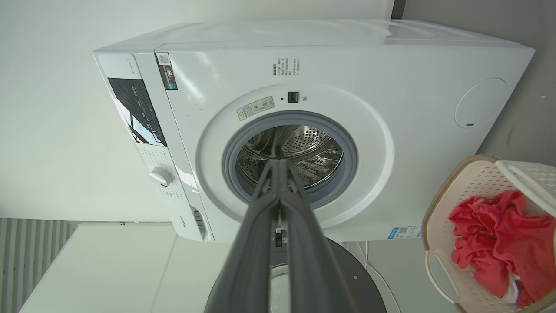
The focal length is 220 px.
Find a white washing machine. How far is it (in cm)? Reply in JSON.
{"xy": [367, 99], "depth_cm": 41.6}
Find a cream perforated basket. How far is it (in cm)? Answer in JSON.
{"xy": [485, 175], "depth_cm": 42.4}
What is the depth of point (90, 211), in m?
1.533
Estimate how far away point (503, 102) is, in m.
0.427
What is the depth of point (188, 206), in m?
0.619
